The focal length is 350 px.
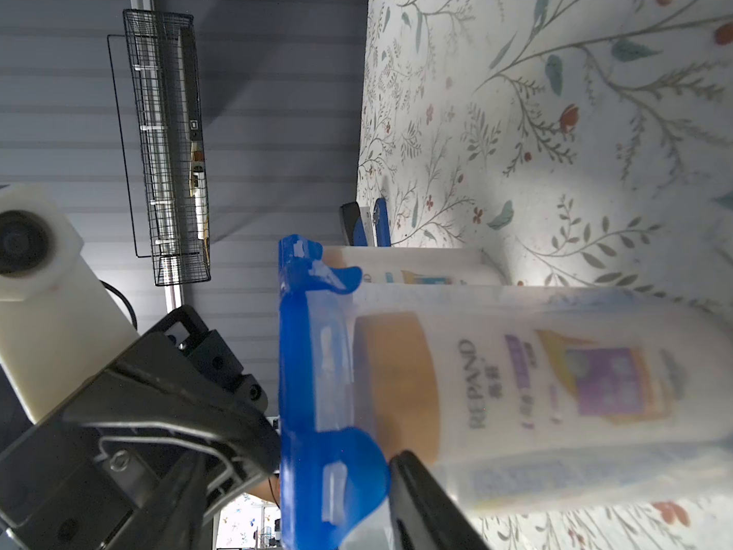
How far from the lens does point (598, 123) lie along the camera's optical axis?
18.4 centimetres

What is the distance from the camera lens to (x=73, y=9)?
0.484 metres

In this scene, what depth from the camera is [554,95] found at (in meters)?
0.207

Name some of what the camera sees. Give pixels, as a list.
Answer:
- clear jar (707, 397)

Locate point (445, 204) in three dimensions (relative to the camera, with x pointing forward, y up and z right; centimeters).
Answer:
(32.7, 5.8, 6.6)

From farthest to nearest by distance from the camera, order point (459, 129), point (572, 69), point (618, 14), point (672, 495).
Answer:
point (459, 129), point (572, 69), point (618, 14), point (672, 495)

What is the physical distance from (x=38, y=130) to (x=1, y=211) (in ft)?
2.225

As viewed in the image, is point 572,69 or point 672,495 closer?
point 672,495

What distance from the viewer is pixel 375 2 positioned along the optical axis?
1.692 ft

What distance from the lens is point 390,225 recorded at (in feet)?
1.540

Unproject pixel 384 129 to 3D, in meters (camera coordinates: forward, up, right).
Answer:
(0.490, 0.186, 0.021)

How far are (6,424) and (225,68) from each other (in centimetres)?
61.1

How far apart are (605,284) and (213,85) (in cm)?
64.2

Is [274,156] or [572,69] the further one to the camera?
[274,156]

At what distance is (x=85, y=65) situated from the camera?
51.3 centimetres

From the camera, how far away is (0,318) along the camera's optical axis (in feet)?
0.317

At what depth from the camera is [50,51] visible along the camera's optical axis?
492 millimetres

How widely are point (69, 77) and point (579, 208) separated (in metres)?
0.747
